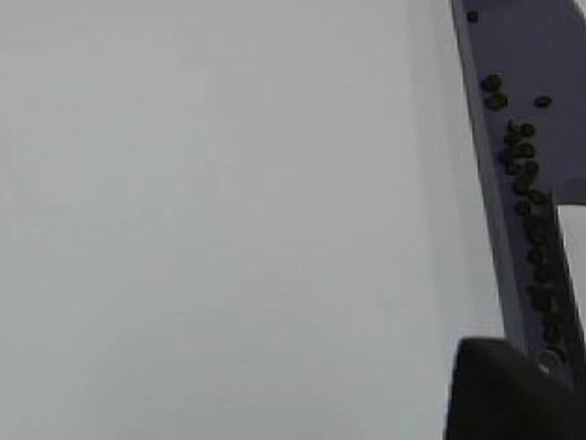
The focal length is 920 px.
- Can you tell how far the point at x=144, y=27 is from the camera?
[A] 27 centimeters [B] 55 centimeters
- B
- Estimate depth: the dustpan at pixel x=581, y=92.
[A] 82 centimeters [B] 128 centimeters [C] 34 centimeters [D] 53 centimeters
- D
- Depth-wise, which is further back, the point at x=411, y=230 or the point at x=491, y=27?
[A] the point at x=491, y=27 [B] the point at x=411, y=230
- A
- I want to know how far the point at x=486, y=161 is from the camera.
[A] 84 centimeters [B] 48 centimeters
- B
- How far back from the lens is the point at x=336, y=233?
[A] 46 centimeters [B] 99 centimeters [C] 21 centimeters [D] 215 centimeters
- A
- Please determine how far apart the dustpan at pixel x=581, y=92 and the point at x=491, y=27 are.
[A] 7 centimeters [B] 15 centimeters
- A
